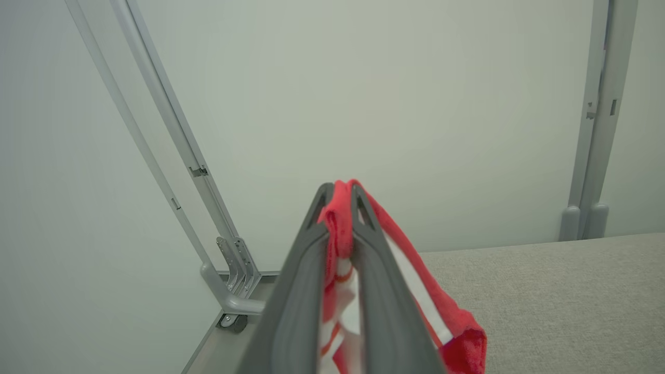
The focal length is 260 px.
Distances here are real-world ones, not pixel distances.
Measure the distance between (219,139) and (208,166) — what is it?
0.095 m

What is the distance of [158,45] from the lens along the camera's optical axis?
573mm

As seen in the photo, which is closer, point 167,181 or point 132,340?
point 132,340

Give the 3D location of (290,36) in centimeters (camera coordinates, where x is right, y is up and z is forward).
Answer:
(-8.6, 29.6, 52.4)

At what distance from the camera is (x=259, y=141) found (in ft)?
2.120

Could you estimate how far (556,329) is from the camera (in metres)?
0.239

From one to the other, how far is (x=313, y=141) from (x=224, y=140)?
0.238 m

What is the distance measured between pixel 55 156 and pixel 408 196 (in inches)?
28.24

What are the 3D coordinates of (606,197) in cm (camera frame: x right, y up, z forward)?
(64.6, -4.5, 56.5)

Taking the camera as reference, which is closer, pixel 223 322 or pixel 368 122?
pixel 368 122

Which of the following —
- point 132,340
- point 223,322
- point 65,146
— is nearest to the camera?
point 65,146

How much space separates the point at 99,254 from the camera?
0.468m

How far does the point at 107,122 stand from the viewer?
0.507m

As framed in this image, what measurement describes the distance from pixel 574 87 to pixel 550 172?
0.616 feet

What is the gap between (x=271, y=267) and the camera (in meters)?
0.848

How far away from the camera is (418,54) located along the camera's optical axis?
1.647 ft

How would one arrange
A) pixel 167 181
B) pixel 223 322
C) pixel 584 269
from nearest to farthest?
pixel 584 269, pixel 167 181, pixel 223 322

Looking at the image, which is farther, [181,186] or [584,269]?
[181,186]

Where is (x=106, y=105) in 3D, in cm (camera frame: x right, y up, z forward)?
(-46.4, 15.1, 50.8)

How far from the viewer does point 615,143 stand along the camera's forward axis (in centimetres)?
51.0

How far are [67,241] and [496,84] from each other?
2.795 feet

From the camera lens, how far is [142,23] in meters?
0.549

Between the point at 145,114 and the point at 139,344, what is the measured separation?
0.510 m
